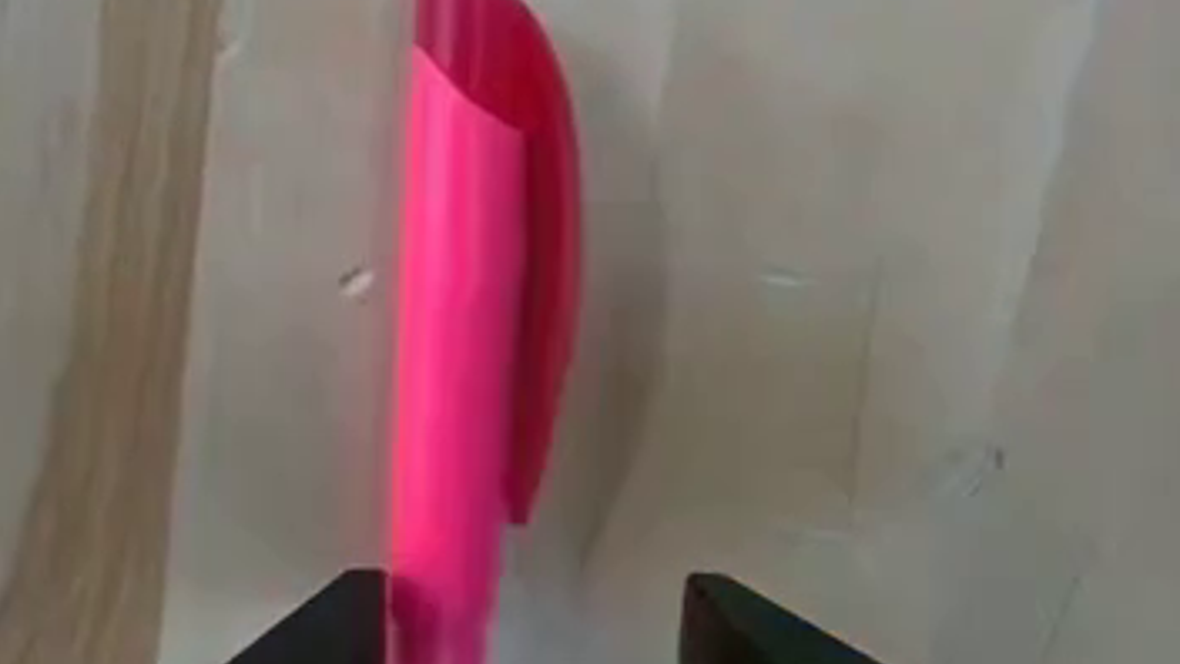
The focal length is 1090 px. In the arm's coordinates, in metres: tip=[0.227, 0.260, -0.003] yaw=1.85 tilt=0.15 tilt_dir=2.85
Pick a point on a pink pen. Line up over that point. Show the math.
Pink pen: pixel (494, 155)
Going straight down, the gripper lands at: (540, 598)
Gap right in the picture ~ -0.006 m
Gap up in the picture ~ 0.045 m
Picture right, in the arm's axes = (cos(yaw), sin(yaw)) = (cos(1.85), sin(1.85)) = (-0.276, 0.961)
Picture up, in the arm's axes = (-sin(yaw), cos(yaw)) = (-0.961, -0.276)
Move = gap right * picture right + gap up * picture up = -0.006 * (-0.276, 0.961) + 0.045 * (-0.961, -0.276) = (-0.042, -0.018) m
New position = tip + move = (0.227, 0.260) + (-0.042, -0.018) = (0.185, 0.242) m
Length of the move = sqrt((-0.042)**2 + (-0.018)**2) = 0.046 m
Lined up before moving (within 0.02 m)? 0.046 >= 0.02, so no
